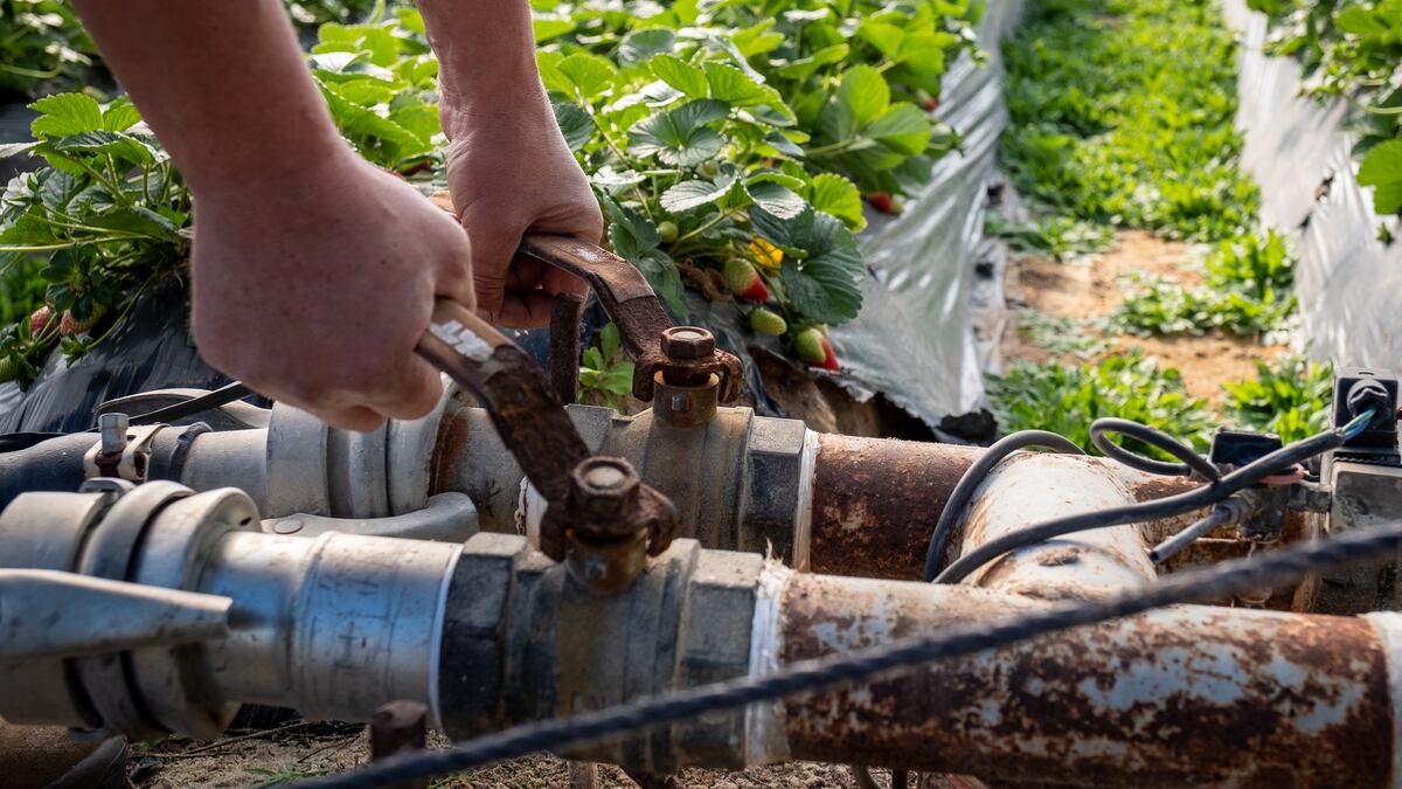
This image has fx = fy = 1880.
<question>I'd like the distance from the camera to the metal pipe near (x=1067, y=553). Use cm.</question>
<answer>about 68.0 centimeters</answer>
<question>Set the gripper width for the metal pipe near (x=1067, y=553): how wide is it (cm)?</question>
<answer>about 5.5 centimeters</answer>
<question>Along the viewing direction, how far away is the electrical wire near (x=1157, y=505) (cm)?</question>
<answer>about 67.6 centimeters</answer>
